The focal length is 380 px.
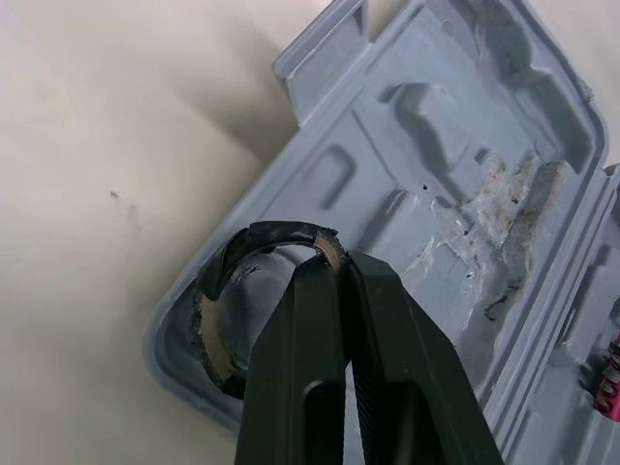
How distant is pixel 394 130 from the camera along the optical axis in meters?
0.143

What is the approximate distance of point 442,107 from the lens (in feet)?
0.484

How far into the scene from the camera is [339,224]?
133 millimetres

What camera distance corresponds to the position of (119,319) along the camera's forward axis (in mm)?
110

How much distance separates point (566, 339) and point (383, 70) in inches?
5.50

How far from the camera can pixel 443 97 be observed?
0.147m

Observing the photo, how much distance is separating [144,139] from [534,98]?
17.2 cm

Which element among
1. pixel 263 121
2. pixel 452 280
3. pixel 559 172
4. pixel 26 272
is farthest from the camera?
pixel 559 172

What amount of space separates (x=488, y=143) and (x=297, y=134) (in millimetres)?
97

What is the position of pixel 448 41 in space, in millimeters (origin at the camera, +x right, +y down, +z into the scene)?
(61, -83, 160)

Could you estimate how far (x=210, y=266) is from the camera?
0.294 feet

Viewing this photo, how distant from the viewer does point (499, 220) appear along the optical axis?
0.166 m

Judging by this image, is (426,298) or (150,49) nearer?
(150,49)

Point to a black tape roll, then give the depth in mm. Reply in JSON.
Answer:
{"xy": [218, 292], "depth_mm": 90}

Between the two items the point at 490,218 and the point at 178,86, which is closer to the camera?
the point at 178,86

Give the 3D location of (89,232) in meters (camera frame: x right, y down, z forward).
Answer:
(-0.064, -0.001, 0.111)

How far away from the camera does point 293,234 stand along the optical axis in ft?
0.297

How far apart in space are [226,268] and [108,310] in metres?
0.046
